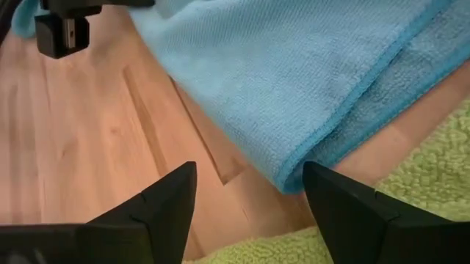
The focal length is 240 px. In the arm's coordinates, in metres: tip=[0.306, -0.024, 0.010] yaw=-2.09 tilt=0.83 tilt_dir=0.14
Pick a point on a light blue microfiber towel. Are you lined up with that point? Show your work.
Light blue microfiber towel: pixel (301, 70)
Where the gripper would land if it went straight down: (263, 172)
Gap right in the image ≈ 0.020 m
Gap up in the image ≈ 0.051 m
Image right, in the arm's axes = (cos(yaw), sin(yaw)) = (cos(-2.09), sin(-2.09)) = (-0.496, -0.868)
Image up, in the arm's axes = (-sin(yaw), cos(yaw)) = (0.868, -0.496)
Move = gap right · image right + gap up · image up = 0.020 · (-0.496, -0.868) + 0.051 · (0.868, -0.496) = (0.034, -0.043) m
New position = tip + move = (0.306, -0.024) + (0.034, -0.043) = (0.340, -0.067) m
Distance to move = √(0.034² + (-0.043)²) = 0.055 m
Lined up (within 0.02 m)? 0.055 ≥ 0.02, so no
